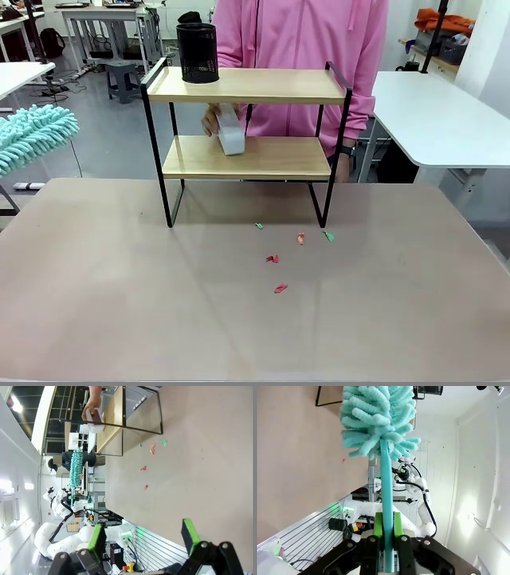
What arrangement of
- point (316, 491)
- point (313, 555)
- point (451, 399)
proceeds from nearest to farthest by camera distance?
point (316, 491)
point (313, 555)
point (451, 399)

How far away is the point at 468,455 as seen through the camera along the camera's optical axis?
9.357ft

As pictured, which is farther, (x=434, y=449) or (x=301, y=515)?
(x=434, y=449)

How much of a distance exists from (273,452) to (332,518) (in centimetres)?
68.4

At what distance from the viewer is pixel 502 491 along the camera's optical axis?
1.605 meters

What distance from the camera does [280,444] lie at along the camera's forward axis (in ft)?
0.949

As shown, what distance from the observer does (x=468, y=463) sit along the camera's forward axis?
2884 mm

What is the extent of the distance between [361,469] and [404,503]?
3.258 metres

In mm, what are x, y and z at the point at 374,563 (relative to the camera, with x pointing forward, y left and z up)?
(79, 6, -50)

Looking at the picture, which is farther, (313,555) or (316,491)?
(313,555)

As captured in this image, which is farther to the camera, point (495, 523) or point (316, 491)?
point (495, 523)

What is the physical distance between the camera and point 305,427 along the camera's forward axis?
380 millimetres

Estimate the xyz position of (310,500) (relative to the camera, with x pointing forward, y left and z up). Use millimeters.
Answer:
(443, 250, -59)

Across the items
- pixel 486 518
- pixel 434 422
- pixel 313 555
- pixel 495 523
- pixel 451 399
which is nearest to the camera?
pixel 313 555

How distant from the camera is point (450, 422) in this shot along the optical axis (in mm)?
3474

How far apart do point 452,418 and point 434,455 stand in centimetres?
124.5

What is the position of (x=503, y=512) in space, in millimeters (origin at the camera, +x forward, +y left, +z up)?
(1546, -1755, -442)

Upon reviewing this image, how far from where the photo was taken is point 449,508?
388.0cm

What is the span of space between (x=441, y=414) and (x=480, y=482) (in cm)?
208.5

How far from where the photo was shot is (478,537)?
2142mm

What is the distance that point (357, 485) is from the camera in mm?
973

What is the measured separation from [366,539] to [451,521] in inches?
174.97

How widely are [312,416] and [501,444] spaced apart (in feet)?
7.847
